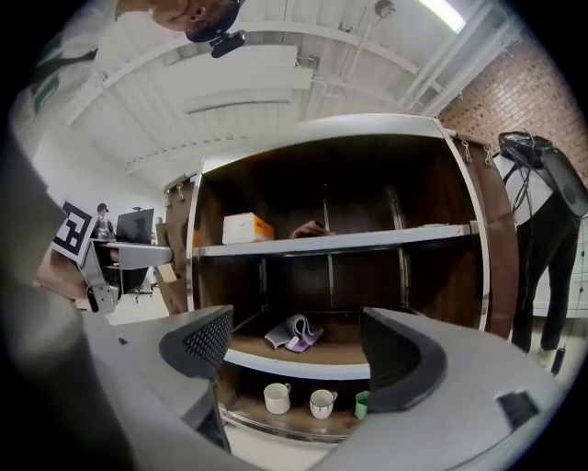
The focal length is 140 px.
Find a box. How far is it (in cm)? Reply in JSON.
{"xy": [245, 226], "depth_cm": 32.1}
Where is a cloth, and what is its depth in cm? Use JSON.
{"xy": [294, 330], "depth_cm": 35.2}
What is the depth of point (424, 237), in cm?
21.6
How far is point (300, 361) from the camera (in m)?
0.268
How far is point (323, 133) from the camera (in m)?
0.278
